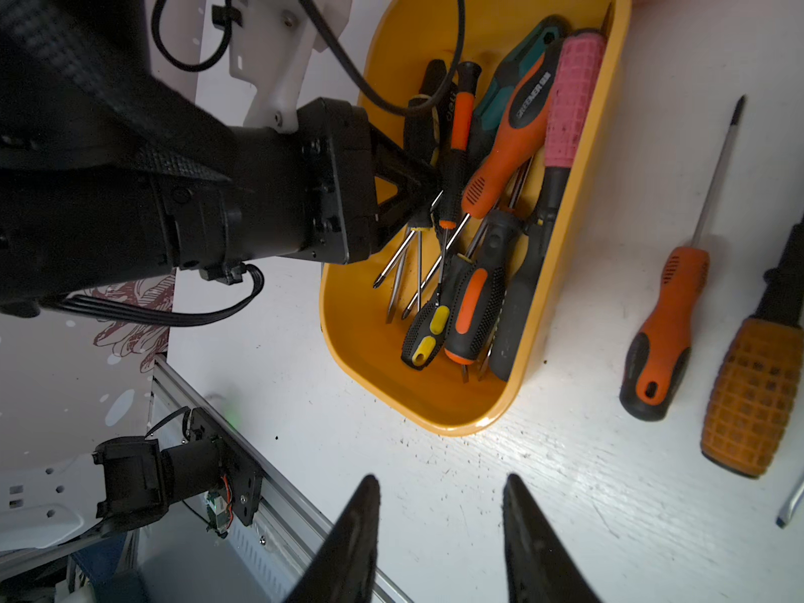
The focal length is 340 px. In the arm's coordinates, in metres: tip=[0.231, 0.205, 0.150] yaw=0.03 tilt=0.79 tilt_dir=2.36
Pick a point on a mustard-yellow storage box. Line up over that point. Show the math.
Mustard-yellow storage box: at (454, 417)
Going straight down, the gripper lands at: (567, 403)
Error right in the image ≈ -0.046 m
Error up in the image ≈ -0.004 m
Image right, in the arm's axes = (cos(yaw), sin(yaw)) = (cos(0.03), sin(0.03)) = (1.000, 0.030)
Image up, in the arm's axes = (-sin(yaw), cos(yaw)) = (-0.030, 1.000)
Move = error right · image right + error up · image up = -0.046 · (1.000, 0.030) + (-0.004) · (-0.030, 1.000) = (-0.046, -0.005) m
Target = tip + move = (0.231, 0.205) + (-0.046, -0.005) = (0.185, 0.200) m
Distance to move = √((-0.046)² + (-0.005)²) = 0.046 m
Lined up before moving (within 0.02 m)? 0.046 ≥ 0.02, so no
